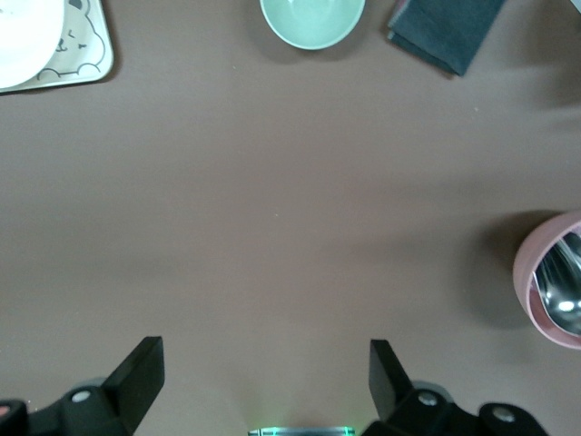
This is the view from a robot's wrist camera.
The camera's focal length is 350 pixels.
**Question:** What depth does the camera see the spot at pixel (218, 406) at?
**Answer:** approximately 0.640 m

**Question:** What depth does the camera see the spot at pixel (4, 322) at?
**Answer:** approximately 0.591 m

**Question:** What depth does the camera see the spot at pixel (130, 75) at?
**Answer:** approximately 0.474 m

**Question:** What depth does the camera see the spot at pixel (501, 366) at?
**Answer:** approximately 0.602 m

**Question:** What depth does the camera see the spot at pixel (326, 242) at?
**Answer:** approximately 0.541 m

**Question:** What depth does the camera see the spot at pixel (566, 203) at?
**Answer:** approximately 0.515 m

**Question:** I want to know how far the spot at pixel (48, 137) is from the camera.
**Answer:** approximately 0.500 m

